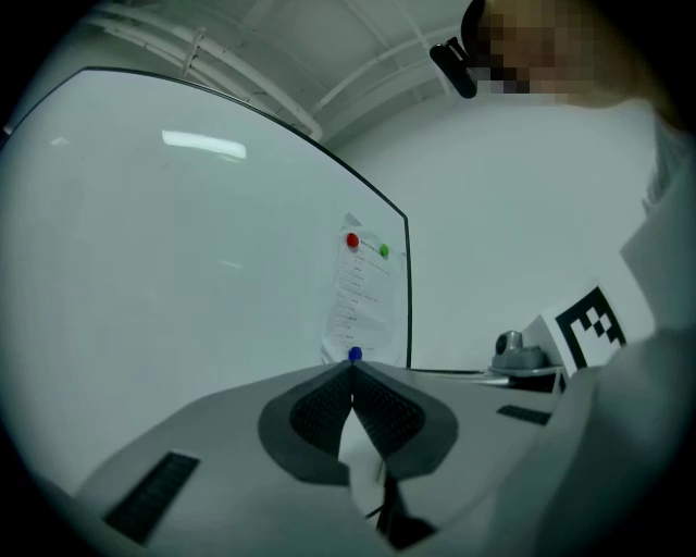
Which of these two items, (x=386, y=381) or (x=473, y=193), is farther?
(x=473, y=193)

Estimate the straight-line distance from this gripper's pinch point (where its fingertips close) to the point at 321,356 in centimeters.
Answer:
14.3

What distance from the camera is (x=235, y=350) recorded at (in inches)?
6.28

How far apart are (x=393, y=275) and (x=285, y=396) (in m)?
0.362

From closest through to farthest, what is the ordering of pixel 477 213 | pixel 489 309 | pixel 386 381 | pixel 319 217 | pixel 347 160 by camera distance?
pixel 386 381 → pixel 319 217 → pixel 489 309 → pixel 477 213 → pixel 347 160

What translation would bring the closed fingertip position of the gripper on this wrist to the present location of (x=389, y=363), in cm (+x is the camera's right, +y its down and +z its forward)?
(7.7, 12.3, 20.3)

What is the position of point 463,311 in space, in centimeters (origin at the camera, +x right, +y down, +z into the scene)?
(38.1, 10.9, 47.5)

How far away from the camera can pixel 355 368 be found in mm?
100

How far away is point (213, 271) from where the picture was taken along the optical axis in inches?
6.34

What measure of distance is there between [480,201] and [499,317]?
18.67 inches

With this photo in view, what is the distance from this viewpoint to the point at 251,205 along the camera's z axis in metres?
0.205

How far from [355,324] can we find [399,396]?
21.7cm

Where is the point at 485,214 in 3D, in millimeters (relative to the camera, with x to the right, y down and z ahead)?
(544, -255, 518)

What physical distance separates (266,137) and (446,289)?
66.3cm

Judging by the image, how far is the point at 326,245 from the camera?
0.280 m

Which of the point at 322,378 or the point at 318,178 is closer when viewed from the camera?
the point at 322,378

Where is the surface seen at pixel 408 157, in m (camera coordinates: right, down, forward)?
(0.391, -0.802, 0.900)

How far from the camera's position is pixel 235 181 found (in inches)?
7.55

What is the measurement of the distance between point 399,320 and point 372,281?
0.120 m

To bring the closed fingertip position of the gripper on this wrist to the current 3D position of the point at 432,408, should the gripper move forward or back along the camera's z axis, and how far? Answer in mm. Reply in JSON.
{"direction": "back", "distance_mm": 58}

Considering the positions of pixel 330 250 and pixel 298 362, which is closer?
pixel 298 362

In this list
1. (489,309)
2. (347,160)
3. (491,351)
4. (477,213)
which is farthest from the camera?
(347,160)

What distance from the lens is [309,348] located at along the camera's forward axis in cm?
22.1

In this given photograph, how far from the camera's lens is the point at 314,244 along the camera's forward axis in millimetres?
265

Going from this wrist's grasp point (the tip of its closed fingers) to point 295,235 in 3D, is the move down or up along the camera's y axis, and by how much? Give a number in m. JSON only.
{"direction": "up", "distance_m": 0.121}

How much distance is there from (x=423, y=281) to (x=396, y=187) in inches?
23.80

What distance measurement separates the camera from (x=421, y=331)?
0.541 meters
